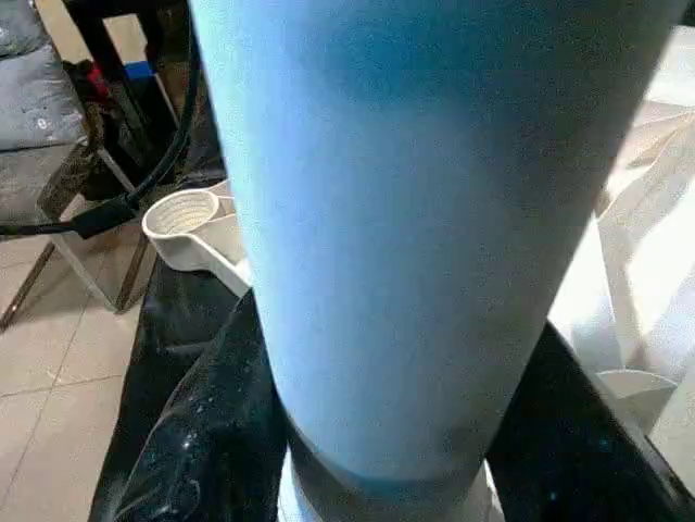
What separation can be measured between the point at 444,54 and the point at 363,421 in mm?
50

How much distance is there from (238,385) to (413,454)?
3.0cm

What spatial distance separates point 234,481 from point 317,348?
2.3cm

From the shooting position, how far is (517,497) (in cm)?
7.3

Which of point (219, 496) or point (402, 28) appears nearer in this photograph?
point (402, 28)

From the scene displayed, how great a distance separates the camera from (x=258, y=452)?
6.6 centimetres

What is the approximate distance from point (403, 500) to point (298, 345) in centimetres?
4.0

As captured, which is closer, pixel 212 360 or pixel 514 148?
pixel 514 148

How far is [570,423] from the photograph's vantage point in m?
0.064

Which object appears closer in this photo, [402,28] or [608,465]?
[402,28]

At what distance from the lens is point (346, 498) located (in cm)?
7.8

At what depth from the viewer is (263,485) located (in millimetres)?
68

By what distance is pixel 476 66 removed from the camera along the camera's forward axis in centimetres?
3.5

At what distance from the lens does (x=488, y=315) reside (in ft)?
0.172

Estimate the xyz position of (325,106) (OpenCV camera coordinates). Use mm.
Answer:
(-2, -14, 39)

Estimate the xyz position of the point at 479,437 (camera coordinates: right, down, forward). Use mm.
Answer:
(22, 29, 72)

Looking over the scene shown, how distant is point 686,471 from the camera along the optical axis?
0.165m
